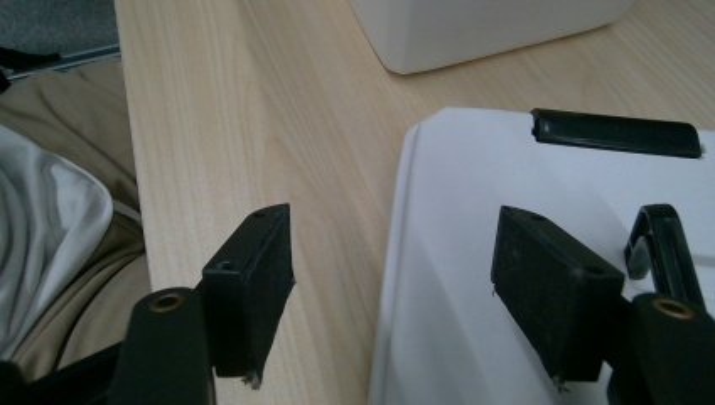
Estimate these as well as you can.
For the spot at pixel [457, 297] versus the black latch located at [616, 134], the deeper object is the black latch located at [616, 134].
For the flat white lid located at [473, 169] versus the spot at pixel [21, 341], the deeper object is the spot at pixel [21, 341].
For the spot at pixel [123, 302] versus the spot at pixel [550, 345], the deeper object is the spot at pixel [123, 302].
For the spot at pixel [272, 252] versus the spot at pixel [294, 48], the deeper object is the spot at pixel [294, 48].
The distance between the lens and the spot at pixel [348, 97] is 210 mm.
